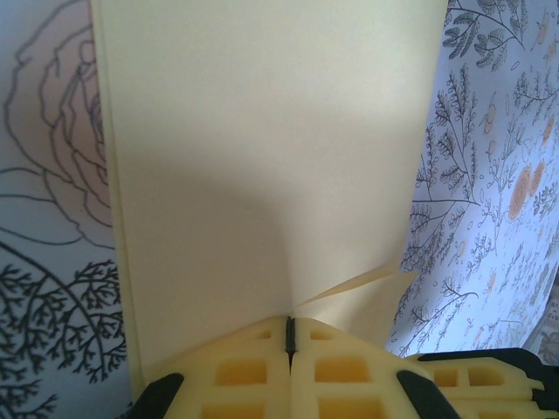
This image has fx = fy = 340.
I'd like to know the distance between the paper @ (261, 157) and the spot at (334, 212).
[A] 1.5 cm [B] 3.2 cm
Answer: B
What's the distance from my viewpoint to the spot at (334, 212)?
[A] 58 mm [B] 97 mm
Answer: B
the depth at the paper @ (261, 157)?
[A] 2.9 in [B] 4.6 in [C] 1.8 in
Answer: A
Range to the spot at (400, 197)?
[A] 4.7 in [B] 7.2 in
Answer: A
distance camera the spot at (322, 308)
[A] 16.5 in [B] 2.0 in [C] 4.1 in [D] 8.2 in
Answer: C
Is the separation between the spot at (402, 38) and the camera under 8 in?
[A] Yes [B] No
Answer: A
